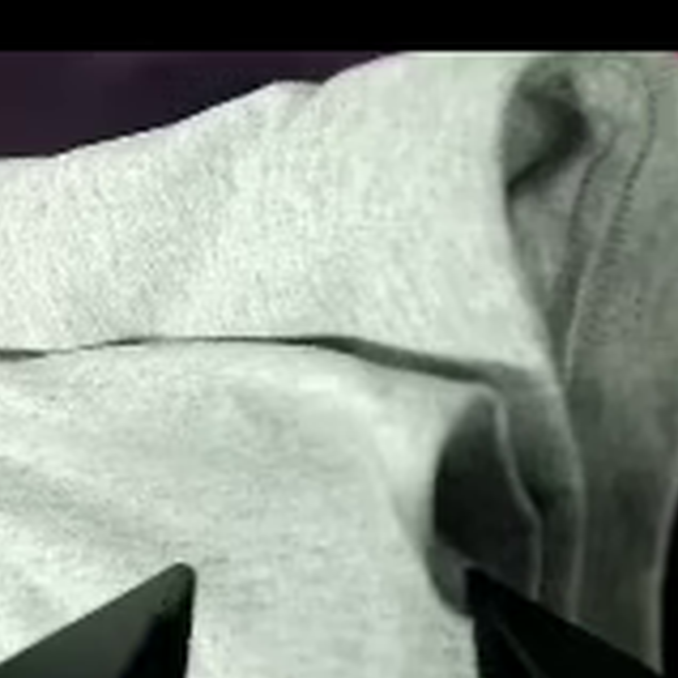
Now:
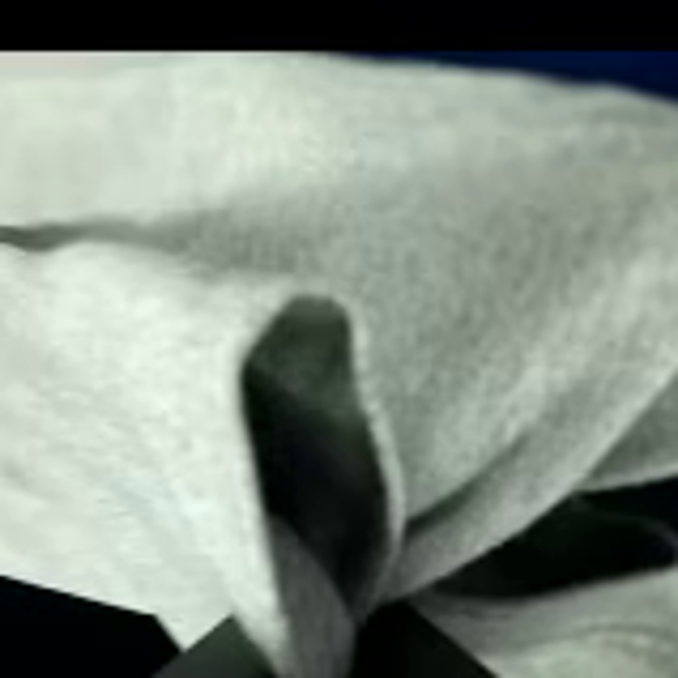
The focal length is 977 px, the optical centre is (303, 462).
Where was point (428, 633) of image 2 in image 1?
on the gripper
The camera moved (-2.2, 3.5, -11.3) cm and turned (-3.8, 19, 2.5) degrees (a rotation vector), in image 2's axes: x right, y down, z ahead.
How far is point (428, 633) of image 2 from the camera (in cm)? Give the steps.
In image 1: it moves with the camera, so can't triangulate
Depth by eye ≈ 13.1 cm
